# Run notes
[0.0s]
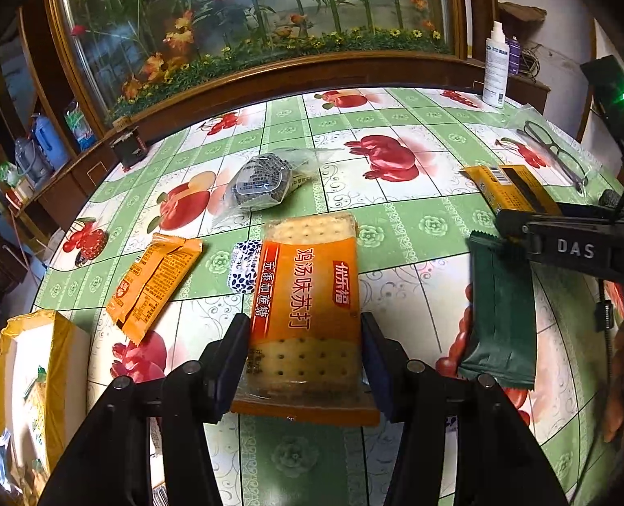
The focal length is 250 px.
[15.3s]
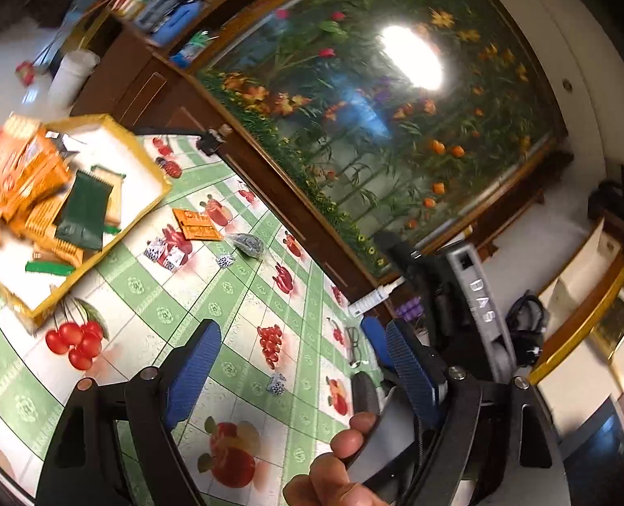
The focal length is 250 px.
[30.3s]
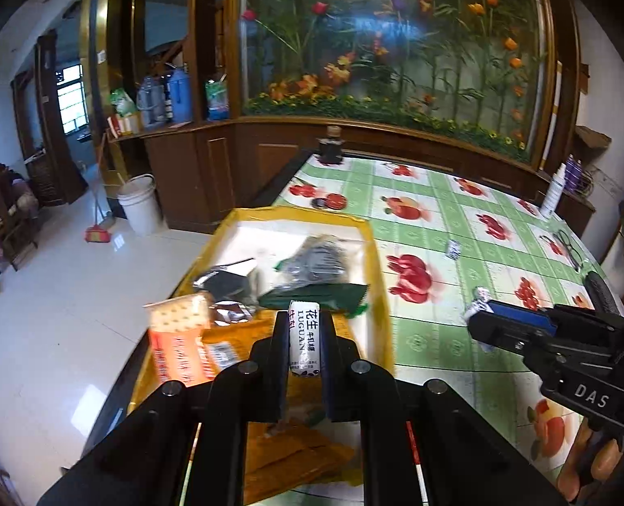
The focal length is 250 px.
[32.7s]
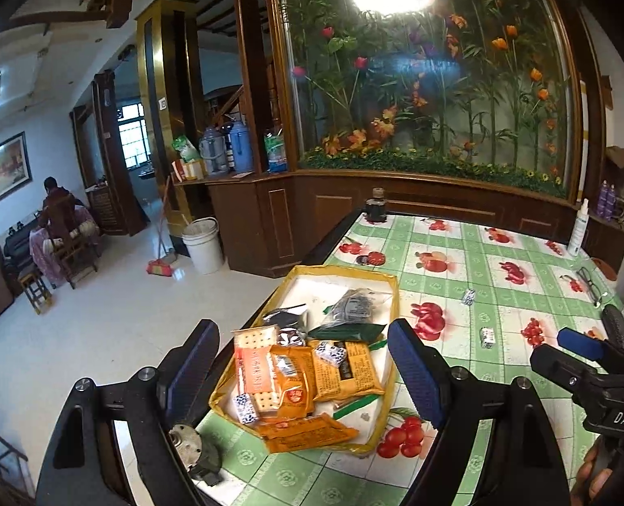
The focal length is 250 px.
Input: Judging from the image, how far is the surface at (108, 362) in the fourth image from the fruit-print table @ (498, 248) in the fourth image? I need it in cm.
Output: 198.9 cm
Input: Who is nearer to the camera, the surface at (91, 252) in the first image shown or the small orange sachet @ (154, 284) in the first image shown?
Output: The small orange sachet @ (154, 284) in the first image shown
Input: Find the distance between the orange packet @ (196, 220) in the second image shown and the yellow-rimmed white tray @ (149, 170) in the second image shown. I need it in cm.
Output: 11.8 cm
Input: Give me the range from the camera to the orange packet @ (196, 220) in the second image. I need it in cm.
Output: 38.5 cm
